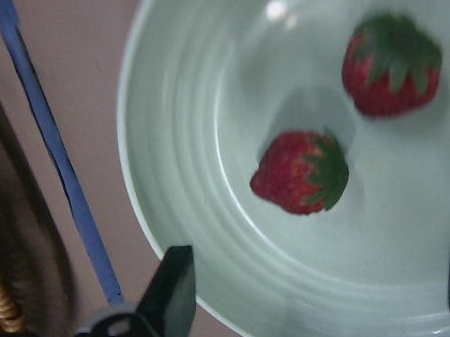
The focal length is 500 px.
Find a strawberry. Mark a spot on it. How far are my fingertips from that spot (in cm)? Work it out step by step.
Where the fingertips would meet: at (322, 262), depth ≈ 15.9 cm
Strawberry: at (302, 174), depth ≈ 17.9 cm
Ahead = object depth - fingertip depth = 17.9 - 15.9 = 2.0 cm
Right of the fingertips ≈ -0.6 cm
Down from the fingertips ≈ -2.7 cm
Total distance = sqrt(ahead^2 + right^2 + down^2) = sqrt(2.0^2 + (-0.6)^2 + (-2.7)^2) = 3.4 cm
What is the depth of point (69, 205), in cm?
22.9
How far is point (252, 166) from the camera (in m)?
0.200
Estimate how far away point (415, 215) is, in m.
0.202
